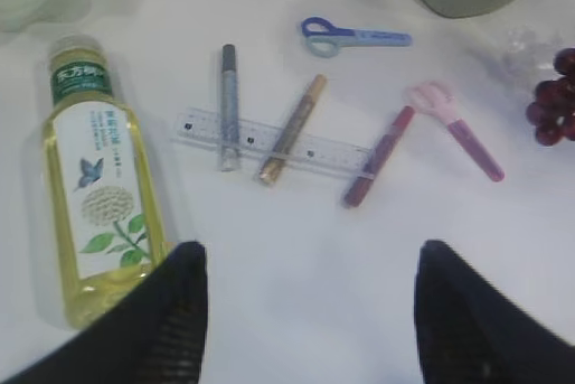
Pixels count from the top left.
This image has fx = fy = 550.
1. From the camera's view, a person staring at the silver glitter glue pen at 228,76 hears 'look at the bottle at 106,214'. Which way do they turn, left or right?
left
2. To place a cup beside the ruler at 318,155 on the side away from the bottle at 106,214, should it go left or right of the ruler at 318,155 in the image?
right
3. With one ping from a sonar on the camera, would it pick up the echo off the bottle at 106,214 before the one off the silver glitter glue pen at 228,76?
yes
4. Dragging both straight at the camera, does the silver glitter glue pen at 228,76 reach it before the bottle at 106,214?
no
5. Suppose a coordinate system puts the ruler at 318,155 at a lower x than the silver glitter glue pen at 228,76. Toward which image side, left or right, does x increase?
left
